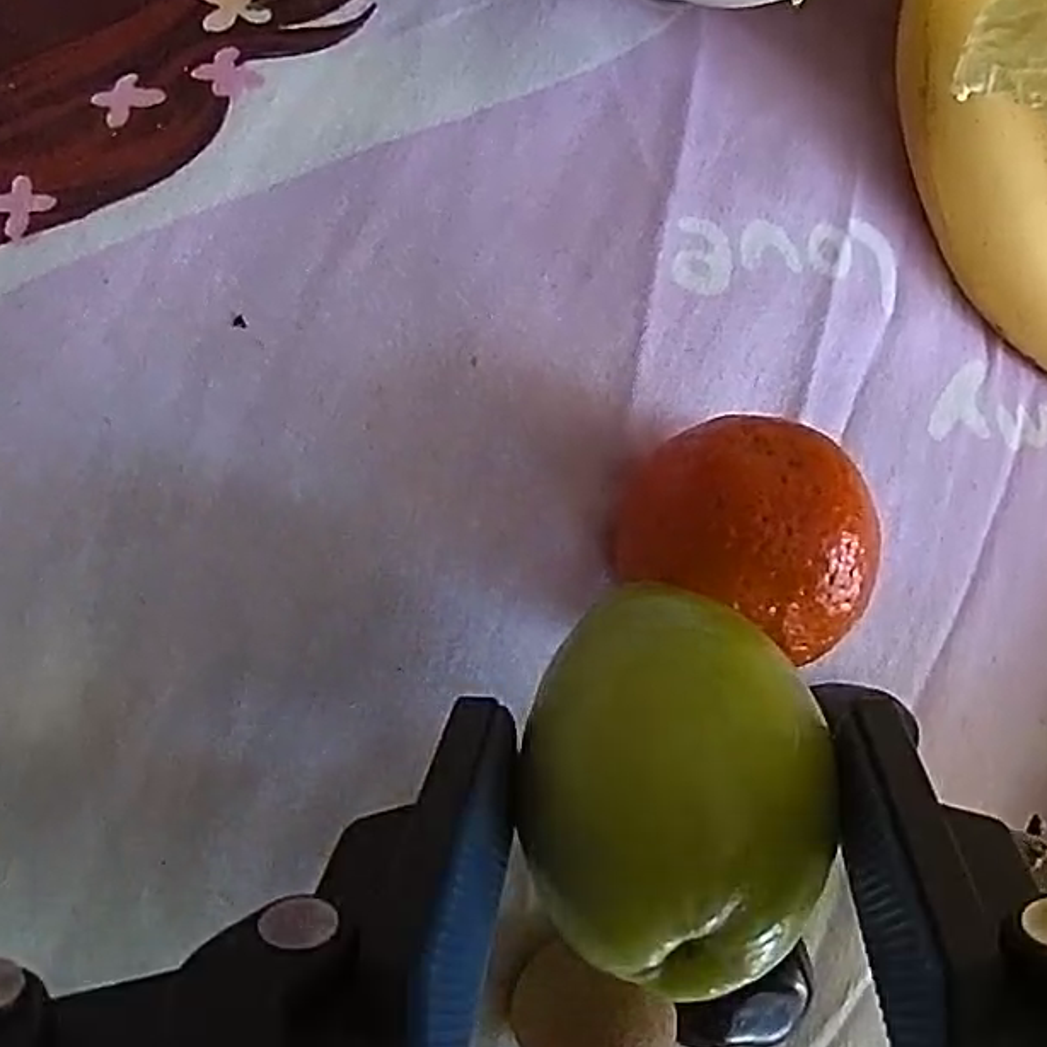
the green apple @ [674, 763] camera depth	103 millimetres
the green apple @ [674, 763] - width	36 millimetres
